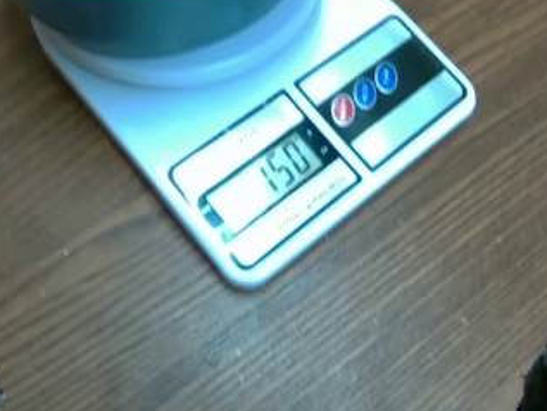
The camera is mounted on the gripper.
In this image, the depth of point (80, 308) is roughly 23.8 cm.
The distance from the camera to point (140, 356) is 23.2 cm.
Measured from the camera, point (223, 177) is 24.2 cm away.
The depth at point (437, 247) is 25.6 cm.
From the lens, point (528, 139) is about 27.9 cm away.
